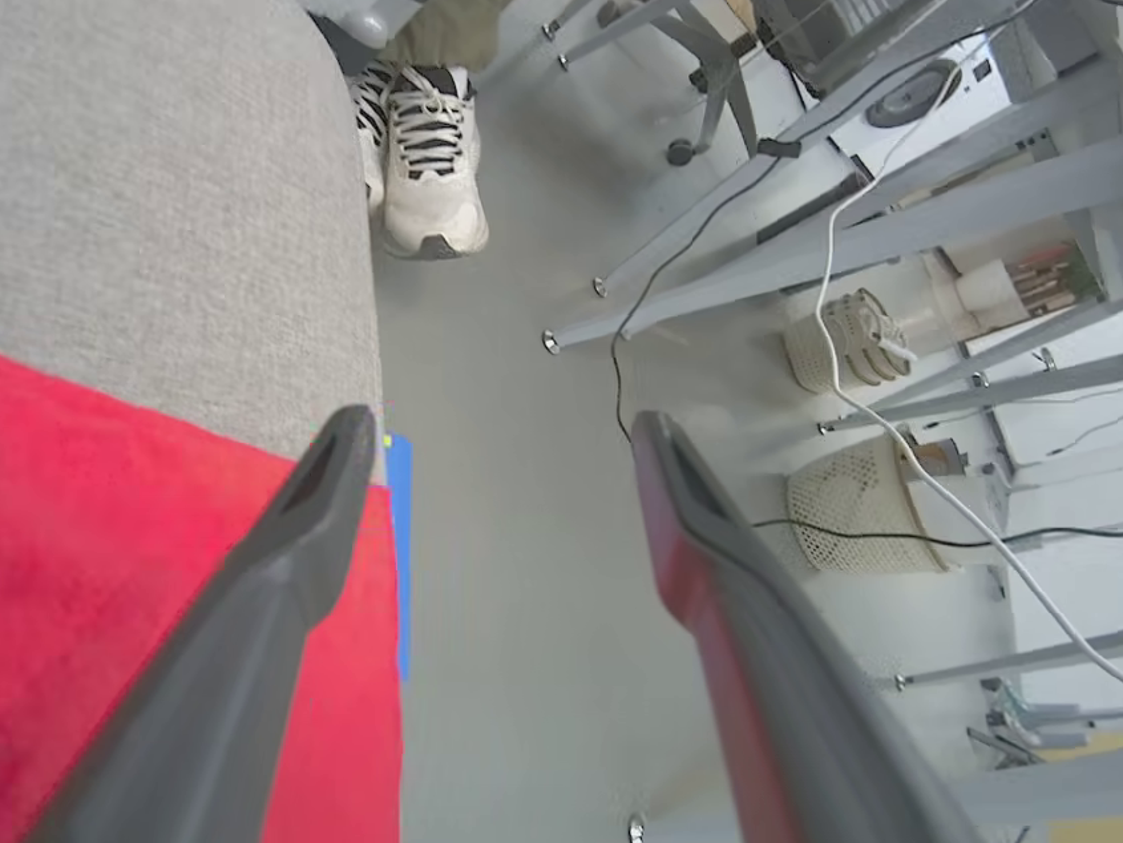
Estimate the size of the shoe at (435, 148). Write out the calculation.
Actual span ≈ 19.7 cm
Edges: (435, 67), (435, 258)
Span in pixels = 258 - 67 = 191 px
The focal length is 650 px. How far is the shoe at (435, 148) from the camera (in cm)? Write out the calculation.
Depth = focal length × actual span / span in pixels = 650 × 19.7 / 191 = 67.0 cm
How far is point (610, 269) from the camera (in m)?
1.31
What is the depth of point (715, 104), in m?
1.64
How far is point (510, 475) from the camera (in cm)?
95.0
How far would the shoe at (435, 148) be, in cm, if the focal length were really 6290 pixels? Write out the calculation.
Depth = focal length × actual span / span in pixels = 6290 × 19.7 / 191 = 648.8 cm
